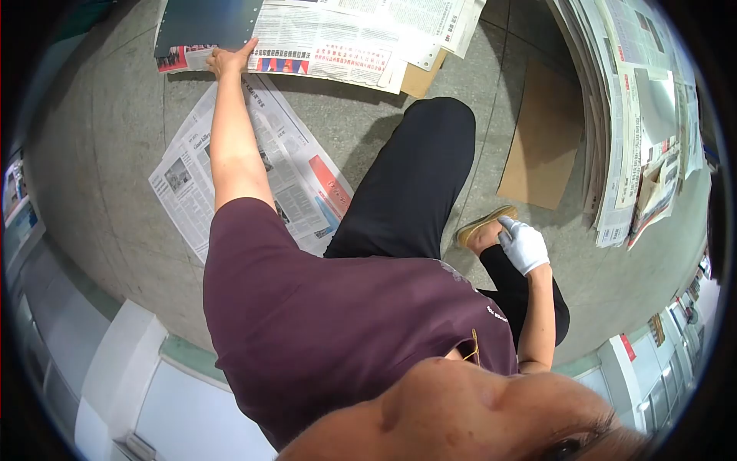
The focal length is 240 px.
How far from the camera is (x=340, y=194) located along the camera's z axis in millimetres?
720

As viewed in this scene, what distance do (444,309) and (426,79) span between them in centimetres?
46.9

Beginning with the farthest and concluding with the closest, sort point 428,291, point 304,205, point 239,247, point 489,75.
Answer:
1. point 304,205
2. point 489,75
3. point 428,291
4. point 239,247

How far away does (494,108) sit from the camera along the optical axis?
558 millimetres

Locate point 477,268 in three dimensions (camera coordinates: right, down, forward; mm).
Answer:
(456, 170, 867)

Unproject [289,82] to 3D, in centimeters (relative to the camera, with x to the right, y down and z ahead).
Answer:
(-20.8, -39.5, 54.2)

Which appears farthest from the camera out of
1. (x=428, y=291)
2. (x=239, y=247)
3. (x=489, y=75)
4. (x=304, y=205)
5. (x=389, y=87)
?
(x=304, y=205)

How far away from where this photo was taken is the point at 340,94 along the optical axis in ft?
1.860

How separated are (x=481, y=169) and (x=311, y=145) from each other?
521 millimetres

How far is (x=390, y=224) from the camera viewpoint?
395mm

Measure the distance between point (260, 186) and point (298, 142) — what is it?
1.391ft

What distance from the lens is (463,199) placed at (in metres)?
0.716

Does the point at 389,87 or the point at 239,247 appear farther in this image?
the point at 389,87

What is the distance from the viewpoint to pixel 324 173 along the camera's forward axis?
27.12 inches

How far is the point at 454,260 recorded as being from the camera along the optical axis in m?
0.842

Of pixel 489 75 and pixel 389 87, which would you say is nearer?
pixel 389 87

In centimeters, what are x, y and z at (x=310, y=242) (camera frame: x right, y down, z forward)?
(-19.2, 5.9, 82.2)

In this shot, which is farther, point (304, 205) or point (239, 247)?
point (304, 205)

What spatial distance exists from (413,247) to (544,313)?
11.37 inches

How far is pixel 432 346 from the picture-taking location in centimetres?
18.2

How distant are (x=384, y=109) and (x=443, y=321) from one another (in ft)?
1.820

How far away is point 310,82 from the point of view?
0.544 m

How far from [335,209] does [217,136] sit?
487 mm
